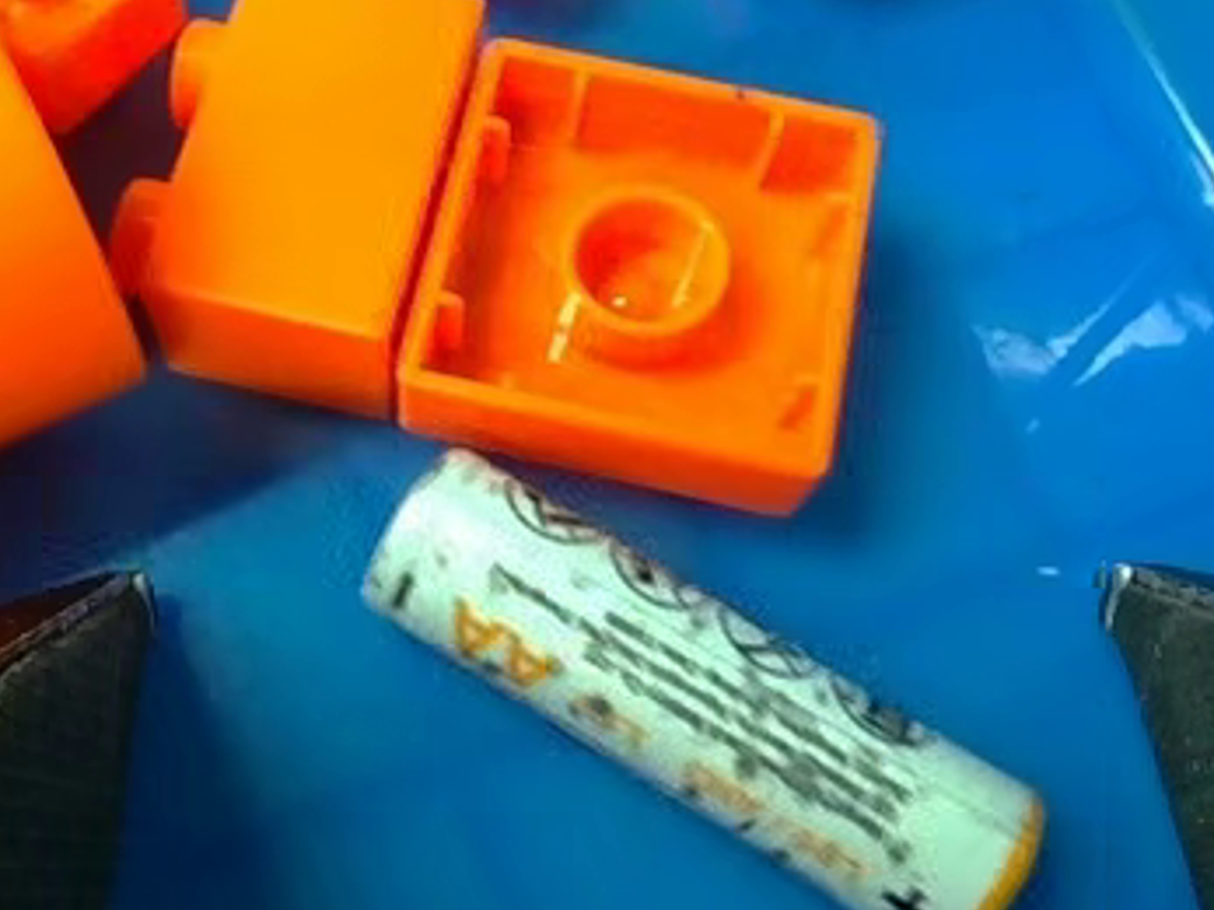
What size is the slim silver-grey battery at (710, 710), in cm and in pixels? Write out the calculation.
True size ~ 4.9 cm
Edges: (393, 518), (1013, 894)
Size in pixels = sqrt((1013 - 393)**2 + (894 - 518)**2) = 725 px
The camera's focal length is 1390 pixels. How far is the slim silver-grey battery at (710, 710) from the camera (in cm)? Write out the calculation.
Distance from the camera = focal length * true size / size in pixels = 1390 * 4.9 / 725 = 9.4 cm
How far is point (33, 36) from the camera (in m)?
0.107
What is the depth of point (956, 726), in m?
0.106
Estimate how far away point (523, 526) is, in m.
0.098
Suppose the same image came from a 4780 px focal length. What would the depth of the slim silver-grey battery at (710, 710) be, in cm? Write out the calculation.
Distance from the camera = focal length * true size / size in pixels = 4780 * 4.9 / 725 = 32.3 cm
